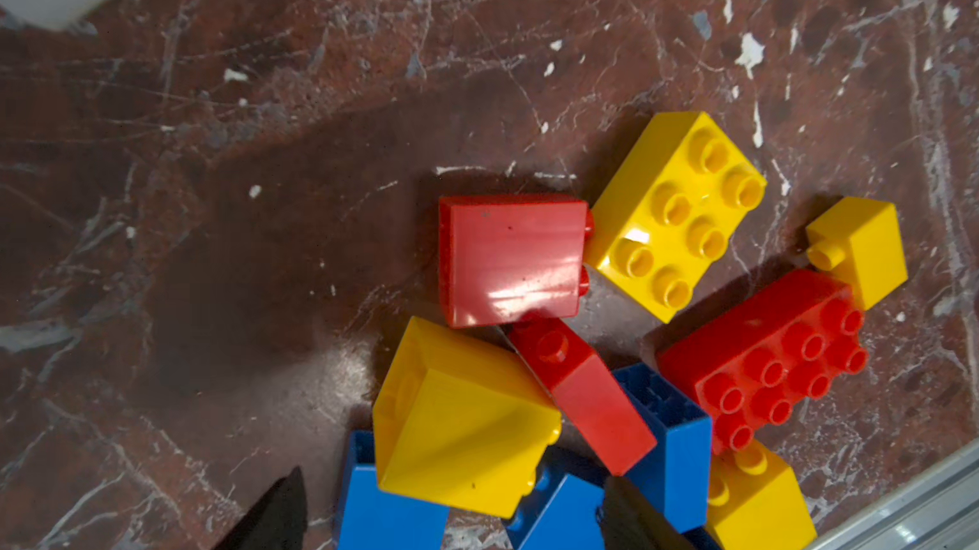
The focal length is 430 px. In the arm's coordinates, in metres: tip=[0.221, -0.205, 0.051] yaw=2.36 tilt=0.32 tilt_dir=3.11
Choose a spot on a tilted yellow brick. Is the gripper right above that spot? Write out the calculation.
Tilted yellow brick: at (460, 419)
Where the gripper would land: (436, 461)
Error right in the image ≈ 0.006 m
Error up in the image ≈ 0.011 m
Image right, in the arm's axes = (cos(yaw), sin(yaw)) = (cos(2.36), sin(2.36)) = (-0.710, 0.704)
Image up, in the arm's axes = (-sin(yaw), cos(yaw)) = (-0.704, -0.710)
Move = error right × image right + error up × image up = 0.006 × (-0.710, 0.704) + 0.011 × (-0.704, -0.710) = (-0.012, -0.004) m
New position = tip + move = (0.221, -0.205) + (-0.012, -0.004) = (0.209, -0.209) m
Distance to move = √((-0.012)² + (-0.004)²) = 0.013 m
Lined up (within 0.02 m)? 0.013 < 0.02, so yes
